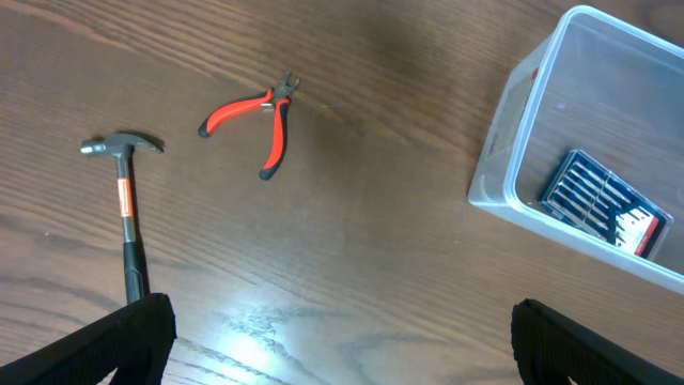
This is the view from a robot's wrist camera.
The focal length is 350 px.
Please report the distance between the fingertips and the hammer near column 118, row 144.
That's about 32.1 cm.

How far is the pliers near column 276, row 96 in front of your fingers, counting only the direction they point?
Approximately 28.6 cm.

need to line the fingers up with the pliers near column 276, row 96, which way, left or right?
That's left.

how much up/down does the arm need to go, in the tool frame, to face the pliers near column 276, row 96 straight on
Should be 0.5 cm up.

